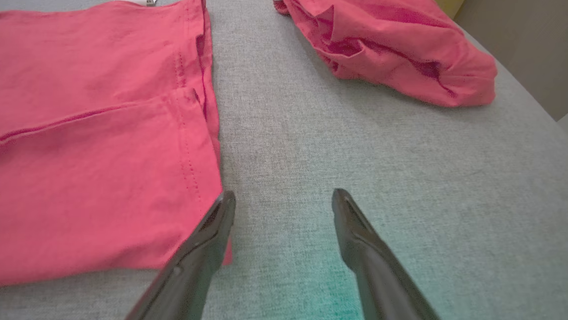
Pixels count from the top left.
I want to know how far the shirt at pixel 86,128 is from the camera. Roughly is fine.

0.13 metres.

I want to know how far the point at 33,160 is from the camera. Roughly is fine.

0.12 metres.

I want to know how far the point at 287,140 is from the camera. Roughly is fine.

0.15 metres.

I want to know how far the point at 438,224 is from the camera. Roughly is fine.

0.13 metres.

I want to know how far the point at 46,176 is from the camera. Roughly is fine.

0.12 metres.

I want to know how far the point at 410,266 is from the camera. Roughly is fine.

0.12 metres.

